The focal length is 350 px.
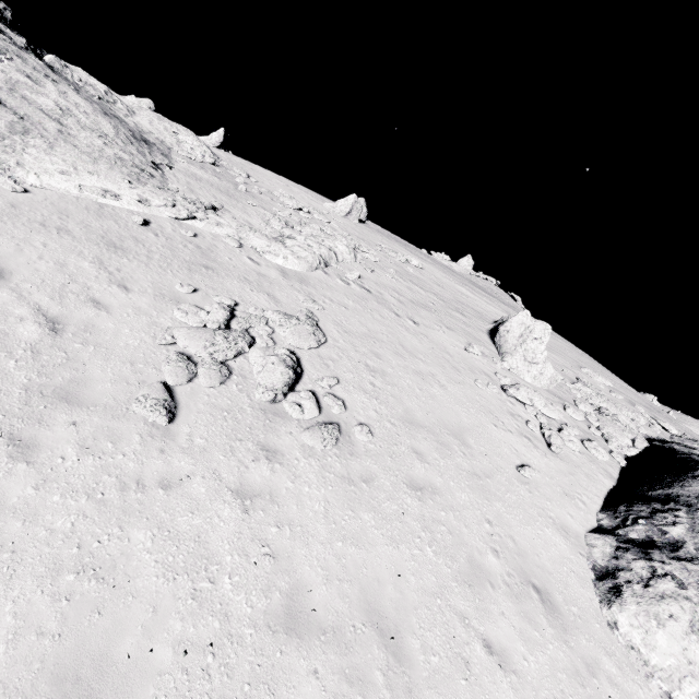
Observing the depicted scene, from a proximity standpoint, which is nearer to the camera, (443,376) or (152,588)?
(152,588)

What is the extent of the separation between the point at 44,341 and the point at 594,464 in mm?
17548

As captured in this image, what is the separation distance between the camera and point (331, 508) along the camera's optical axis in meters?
7.33

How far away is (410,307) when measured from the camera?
731 inches

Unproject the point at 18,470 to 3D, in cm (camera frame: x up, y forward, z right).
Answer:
(-190, 550, -522)

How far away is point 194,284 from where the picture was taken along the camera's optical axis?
11.5 m

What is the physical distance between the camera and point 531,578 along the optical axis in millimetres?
8141

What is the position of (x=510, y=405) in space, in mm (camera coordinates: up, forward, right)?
(-2298, 14281, 6583)

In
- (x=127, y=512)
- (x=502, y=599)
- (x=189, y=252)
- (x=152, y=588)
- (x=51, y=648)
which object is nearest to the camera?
(x=51, y=648)

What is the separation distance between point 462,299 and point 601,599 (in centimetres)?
1949

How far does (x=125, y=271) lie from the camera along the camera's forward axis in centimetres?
1042

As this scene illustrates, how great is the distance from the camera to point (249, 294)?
12.5 m

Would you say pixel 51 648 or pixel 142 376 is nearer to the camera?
pixel 51 648

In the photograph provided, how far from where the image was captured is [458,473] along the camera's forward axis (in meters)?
9.80

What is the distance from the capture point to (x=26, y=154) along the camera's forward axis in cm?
1222

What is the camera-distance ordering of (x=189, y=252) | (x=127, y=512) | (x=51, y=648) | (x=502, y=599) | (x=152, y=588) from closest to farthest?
(x=51, y=648)
(x=152, y=588)
(x=127, y=512)
(x=502, y=599)
(x=189, y=252)

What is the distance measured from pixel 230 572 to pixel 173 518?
1.33 m

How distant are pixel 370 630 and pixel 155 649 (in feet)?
10.8

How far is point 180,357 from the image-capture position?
27.8ft

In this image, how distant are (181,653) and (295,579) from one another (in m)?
1.87

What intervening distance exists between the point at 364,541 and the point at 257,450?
2909 mm

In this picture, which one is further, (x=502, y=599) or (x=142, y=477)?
(x=502, y=599)

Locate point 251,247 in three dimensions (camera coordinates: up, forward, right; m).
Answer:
(4.67, 15.98, -4.47)
